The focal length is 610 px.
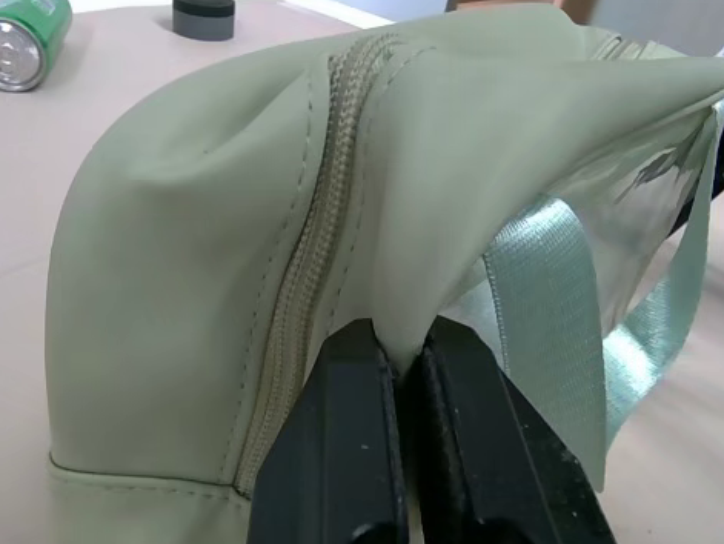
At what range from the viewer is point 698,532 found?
22.9 cm

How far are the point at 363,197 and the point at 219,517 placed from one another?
7.2cm

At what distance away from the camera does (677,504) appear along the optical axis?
23.9 centimetres

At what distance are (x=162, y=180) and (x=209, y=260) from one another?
0.02 meters

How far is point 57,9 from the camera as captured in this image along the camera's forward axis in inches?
19.02

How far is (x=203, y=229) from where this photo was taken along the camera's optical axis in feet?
0.34

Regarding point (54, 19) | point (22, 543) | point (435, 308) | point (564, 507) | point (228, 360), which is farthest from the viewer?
point (54, 19)

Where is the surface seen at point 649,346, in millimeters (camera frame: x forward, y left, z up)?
(176, -83, -22)

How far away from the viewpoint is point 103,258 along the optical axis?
0.11 m

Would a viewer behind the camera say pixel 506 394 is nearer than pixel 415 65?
Yes

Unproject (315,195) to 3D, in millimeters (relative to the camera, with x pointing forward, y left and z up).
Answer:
(101, 8, 13)

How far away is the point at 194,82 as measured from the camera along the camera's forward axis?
0.12m

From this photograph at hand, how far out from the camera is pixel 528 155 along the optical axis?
9.3 centimetres

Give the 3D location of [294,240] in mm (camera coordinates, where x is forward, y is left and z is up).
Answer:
(104, 12, 5)

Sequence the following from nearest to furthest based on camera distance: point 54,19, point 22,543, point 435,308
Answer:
point 435,308 < point 22,543 < point 54,19

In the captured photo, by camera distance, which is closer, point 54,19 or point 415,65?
point 415,65

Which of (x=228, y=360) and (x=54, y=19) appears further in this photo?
(x=54, y=19)

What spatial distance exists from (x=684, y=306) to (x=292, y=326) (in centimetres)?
13.3

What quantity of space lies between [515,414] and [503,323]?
38 mm

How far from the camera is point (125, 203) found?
0.346ft

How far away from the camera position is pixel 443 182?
0.09m

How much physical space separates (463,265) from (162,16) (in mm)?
698
